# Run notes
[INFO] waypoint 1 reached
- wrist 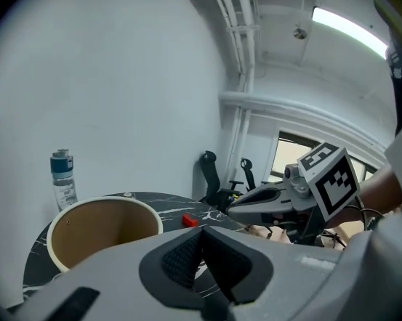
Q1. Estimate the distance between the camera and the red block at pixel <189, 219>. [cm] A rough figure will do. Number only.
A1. 42

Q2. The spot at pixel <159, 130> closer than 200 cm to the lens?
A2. Yes.

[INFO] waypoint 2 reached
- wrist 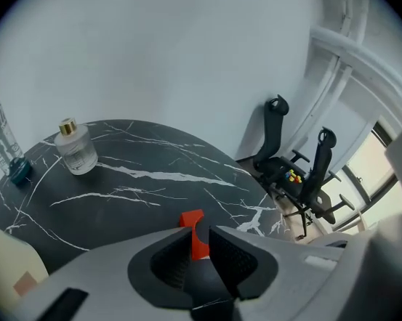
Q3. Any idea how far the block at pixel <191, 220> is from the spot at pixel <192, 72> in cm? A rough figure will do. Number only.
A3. 60

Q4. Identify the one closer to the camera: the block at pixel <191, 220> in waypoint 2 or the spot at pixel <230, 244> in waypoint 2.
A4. spot at pixel <230, 244> in waypoint 2

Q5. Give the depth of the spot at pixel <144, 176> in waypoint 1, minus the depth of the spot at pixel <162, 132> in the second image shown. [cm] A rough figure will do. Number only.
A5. 47

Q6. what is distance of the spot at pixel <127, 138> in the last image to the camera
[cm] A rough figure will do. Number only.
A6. 26

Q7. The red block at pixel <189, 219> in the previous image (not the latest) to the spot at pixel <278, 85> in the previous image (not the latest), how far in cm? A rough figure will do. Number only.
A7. 257

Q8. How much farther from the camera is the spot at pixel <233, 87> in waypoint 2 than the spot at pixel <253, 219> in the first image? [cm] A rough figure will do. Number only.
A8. 51

